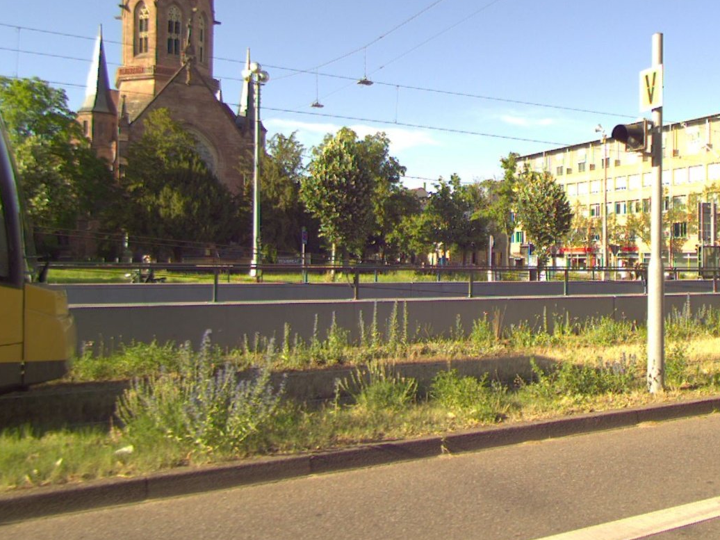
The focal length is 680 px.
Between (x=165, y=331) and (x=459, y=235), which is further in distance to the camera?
(x=459, y=235)

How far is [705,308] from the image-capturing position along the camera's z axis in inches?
472

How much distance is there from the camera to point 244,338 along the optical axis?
30.1 ft

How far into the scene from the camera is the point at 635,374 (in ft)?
23.6

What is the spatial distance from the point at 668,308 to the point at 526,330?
324 centimetres

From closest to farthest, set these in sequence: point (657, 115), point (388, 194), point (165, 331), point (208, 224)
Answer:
point (657, 115), point (165, 331), point (208, 224), point (388, 194)

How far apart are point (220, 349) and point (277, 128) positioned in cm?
6658

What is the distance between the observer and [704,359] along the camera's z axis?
8151 millimetres

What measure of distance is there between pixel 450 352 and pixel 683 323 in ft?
17.3

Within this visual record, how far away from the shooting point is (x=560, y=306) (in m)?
11.5

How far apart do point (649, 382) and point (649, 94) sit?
2.80 metres

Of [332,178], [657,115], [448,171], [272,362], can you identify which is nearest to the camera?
[657,115]

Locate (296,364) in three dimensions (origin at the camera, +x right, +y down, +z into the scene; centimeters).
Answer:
(-72, 106, 824)

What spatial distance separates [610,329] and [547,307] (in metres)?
1.11

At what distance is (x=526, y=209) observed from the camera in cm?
4239

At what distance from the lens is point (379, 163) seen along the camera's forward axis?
223 feet

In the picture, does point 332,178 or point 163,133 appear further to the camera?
point 163,133

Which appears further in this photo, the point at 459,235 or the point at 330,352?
the point at 459,235

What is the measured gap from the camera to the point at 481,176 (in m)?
67.3

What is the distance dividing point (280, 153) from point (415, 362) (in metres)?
66.3

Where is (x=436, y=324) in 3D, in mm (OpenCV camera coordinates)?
(1198, 798, 10549)

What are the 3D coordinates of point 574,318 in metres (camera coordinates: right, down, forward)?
(3.76, 0.82, 11.65)

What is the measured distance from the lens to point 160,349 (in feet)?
26.8
